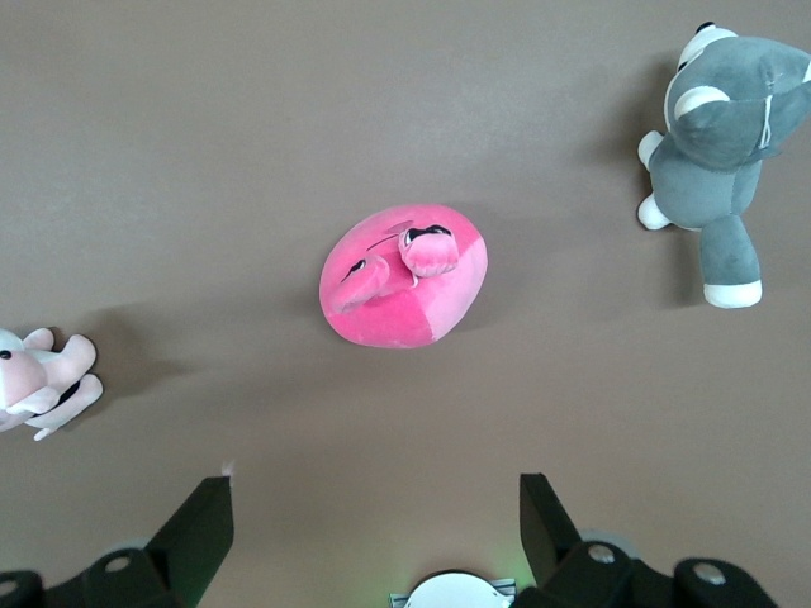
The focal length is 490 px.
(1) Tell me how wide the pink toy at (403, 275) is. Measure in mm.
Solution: 174 mm
